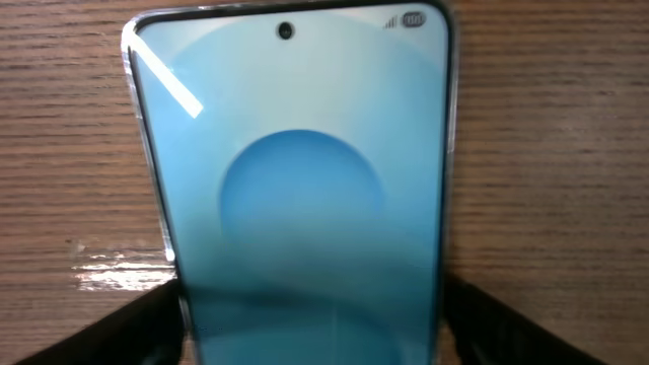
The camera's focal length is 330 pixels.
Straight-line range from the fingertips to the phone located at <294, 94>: 5.8 cm.
